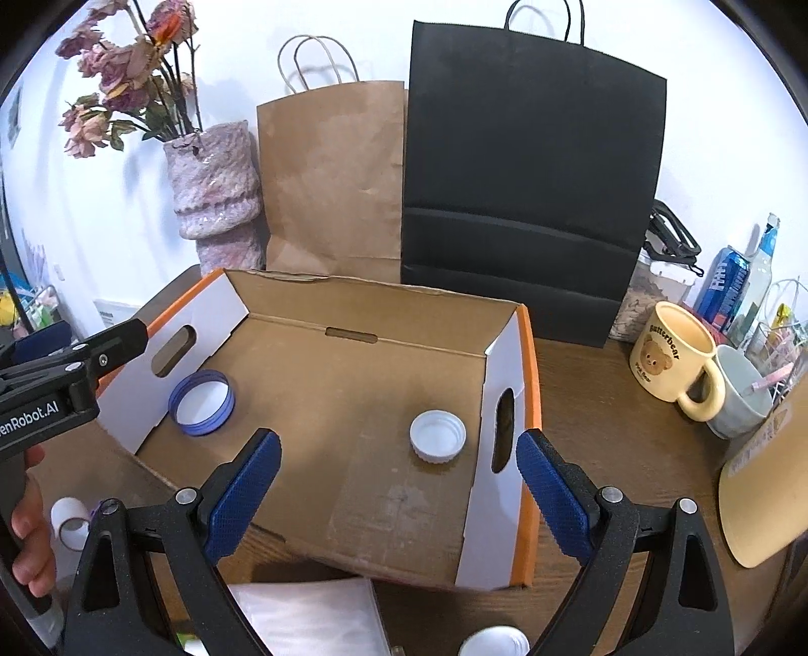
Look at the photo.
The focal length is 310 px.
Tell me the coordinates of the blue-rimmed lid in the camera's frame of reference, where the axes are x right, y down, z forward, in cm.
(-18.4, 5.6, 24.3)

